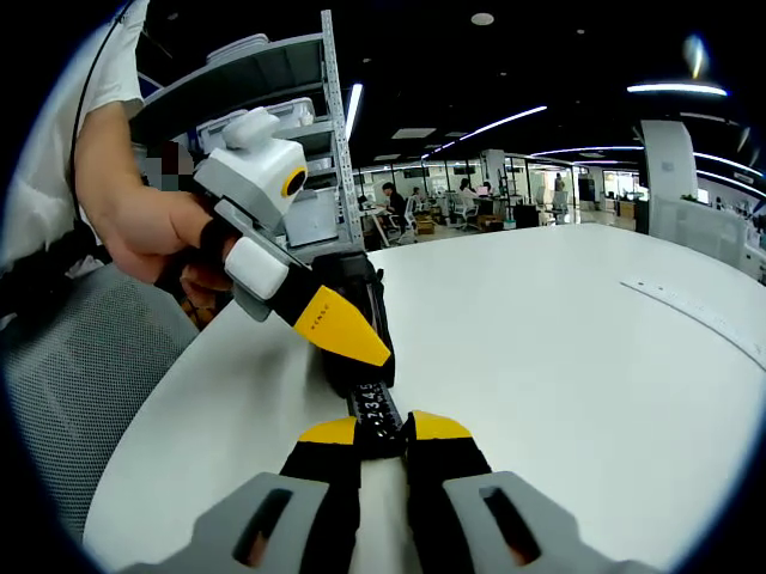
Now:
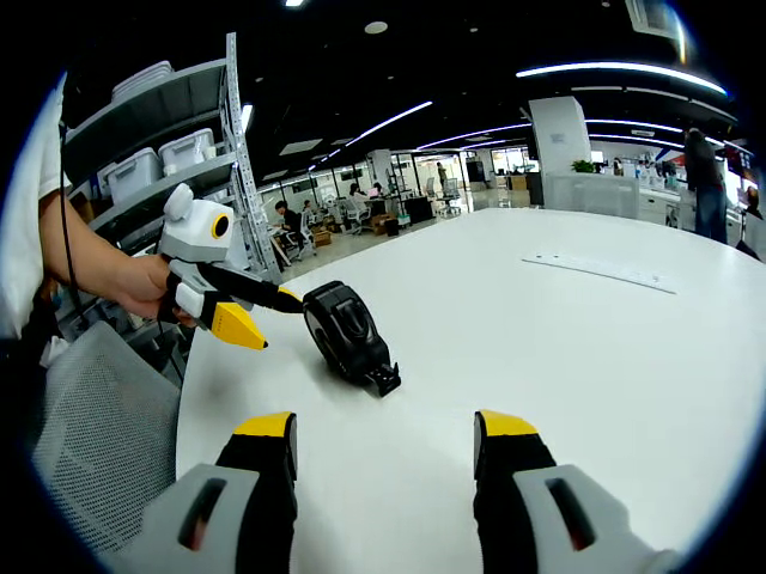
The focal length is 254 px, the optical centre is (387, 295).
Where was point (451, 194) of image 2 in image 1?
[560, 208]
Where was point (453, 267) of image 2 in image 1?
[536, 272]
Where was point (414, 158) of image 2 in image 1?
[528, 164]
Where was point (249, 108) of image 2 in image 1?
[359, 87]
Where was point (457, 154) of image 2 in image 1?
[570, 168]
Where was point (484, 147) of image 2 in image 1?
[596, 165]
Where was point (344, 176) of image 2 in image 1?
[456, 170]
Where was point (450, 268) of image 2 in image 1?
[533, 273]
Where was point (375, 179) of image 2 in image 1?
[486, 179]
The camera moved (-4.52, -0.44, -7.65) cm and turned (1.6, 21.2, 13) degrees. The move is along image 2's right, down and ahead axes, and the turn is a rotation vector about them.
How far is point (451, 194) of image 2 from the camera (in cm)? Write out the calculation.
Same point in image 1: (560, 208)
Lens distortion: too large to triangulate
Estimated depth ≈ 502.6 cm
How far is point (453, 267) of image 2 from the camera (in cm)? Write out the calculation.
Same point in image 1: (536, 272)
Lens distortion: too large to triangulate
Estimated depth ≈ 44.1 cm
